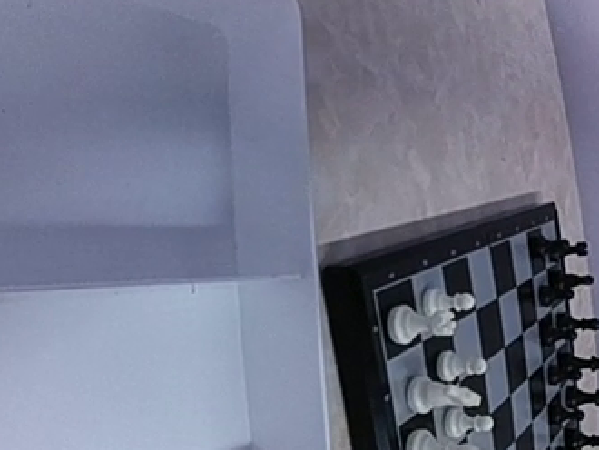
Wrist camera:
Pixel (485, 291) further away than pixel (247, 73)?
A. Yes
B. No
A
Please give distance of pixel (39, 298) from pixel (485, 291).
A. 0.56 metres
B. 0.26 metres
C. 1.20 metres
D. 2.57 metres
B
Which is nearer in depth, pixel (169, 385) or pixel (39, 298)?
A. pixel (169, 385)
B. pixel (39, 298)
B
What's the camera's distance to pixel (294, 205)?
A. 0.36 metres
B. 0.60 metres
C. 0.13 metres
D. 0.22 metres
D
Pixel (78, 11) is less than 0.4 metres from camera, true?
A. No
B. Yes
B
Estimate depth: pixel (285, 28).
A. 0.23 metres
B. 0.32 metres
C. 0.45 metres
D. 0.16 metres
A
